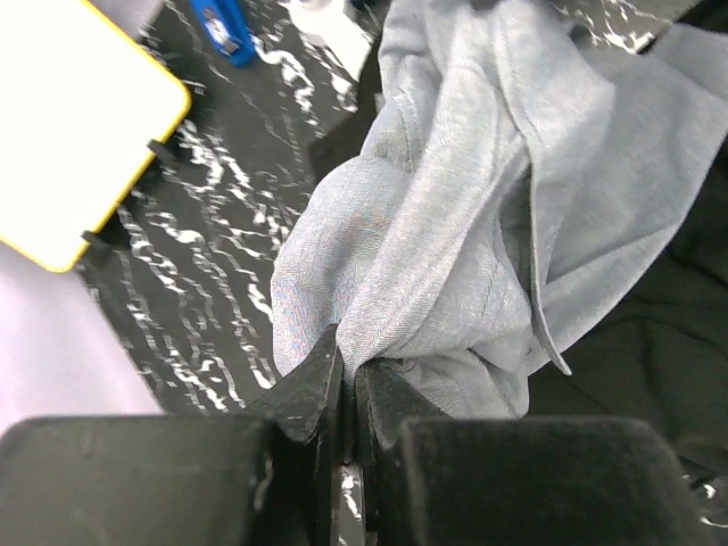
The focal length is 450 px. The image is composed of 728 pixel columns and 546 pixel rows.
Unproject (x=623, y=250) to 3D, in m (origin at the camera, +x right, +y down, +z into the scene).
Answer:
(0.154, -0.015, 0.254)

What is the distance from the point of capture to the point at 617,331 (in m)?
0.314

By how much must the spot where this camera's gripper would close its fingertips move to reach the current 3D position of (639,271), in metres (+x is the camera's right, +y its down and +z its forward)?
(0.166, -0.022, 0.105)

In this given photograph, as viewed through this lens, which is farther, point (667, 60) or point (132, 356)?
point (132, 356)

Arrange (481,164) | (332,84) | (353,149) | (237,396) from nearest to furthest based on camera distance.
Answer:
(481,164) < (353,149) < (332,84) < (237,396)

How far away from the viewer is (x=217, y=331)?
0.508m

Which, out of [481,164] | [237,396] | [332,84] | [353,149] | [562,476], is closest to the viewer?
[562,476]

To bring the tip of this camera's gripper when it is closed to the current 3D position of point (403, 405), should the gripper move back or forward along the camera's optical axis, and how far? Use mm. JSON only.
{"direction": "back", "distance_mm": 68}

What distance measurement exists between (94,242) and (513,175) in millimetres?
533

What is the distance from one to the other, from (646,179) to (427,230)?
9.82 inches

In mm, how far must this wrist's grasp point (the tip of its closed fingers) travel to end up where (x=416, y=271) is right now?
40

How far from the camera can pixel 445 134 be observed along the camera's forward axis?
14.3cm

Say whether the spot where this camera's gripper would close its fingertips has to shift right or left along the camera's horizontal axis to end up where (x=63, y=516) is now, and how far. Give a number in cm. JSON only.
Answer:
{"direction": "left", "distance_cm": 1.8}

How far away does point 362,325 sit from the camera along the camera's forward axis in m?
0.112

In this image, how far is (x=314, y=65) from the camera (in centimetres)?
44.6

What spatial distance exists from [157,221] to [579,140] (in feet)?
1.644

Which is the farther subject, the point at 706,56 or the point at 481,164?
the point at 706,56

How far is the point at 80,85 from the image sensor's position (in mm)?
469

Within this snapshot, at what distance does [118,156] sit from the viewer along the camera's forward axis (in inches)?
19.78

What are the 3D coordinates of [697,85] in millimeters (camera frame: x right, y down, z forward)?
(231, -129, 298)

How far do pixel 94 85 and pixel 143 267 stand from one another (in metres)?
0.209

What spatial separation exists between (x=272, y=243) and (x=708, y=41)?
389mm

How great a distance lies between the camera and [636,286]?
0.324 m

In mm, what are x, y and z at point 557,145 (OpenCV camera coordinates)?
(65, -42, 143)

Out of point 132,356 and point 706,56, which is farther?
point 132,356

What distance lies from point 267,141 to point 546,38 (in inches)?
14.14

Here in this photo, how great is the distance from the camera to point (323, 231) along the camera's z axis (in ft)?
0.472
